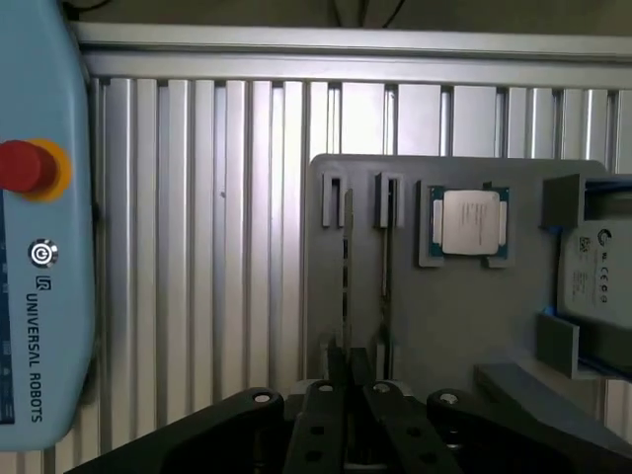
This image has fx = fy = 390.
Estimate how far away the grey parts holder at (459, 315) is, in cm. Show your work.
Real size ≈ 17.4 cm
Edges: (306, 270), (554, 281)
Apparent size = √((554 - 306)² + (281 - 270)²) = 248 px
Depth = focal length · real size / apparent size = 390 · 17.4 / 248 = 27.4 cm
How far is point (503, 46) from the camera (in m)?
0.271
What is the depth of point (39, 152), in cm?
21.2
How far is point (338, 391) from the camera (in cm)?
10.9
